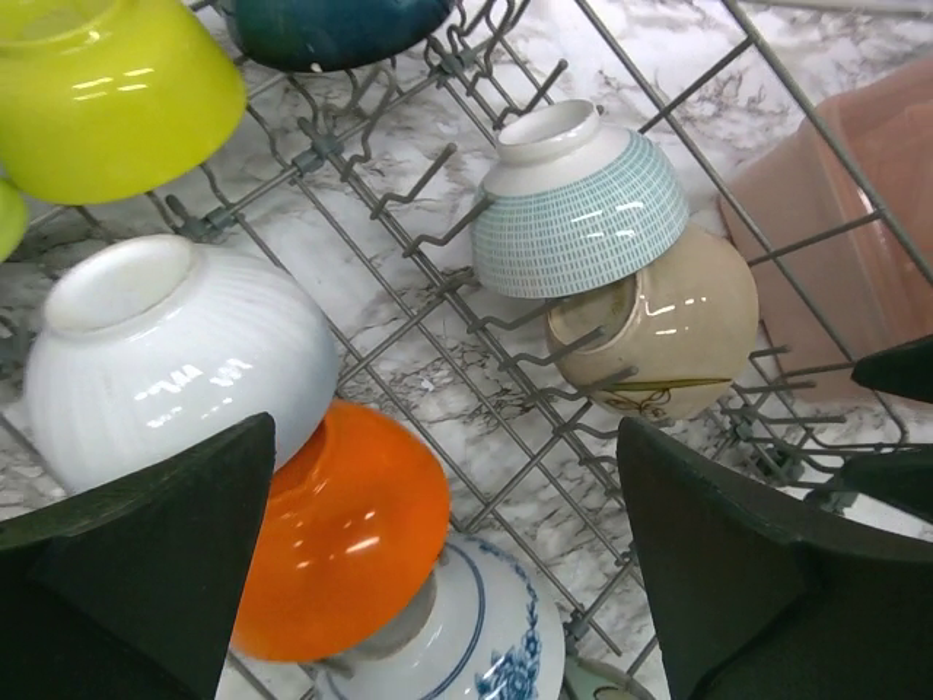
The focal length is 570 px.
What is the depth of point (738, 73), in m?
0.504
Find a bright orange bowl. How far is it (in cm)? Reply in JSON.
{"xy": [357, 509], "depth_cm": 21.9}
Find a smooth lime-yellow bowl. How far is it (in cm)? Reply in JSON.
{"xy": [121, 94], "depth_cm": 22.1}
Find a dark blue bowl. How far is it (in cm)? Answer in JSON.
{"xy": [286, 35], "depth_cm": 26.2}
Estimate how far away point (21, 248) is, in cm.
30.1
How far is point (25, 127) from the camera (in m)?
0.217
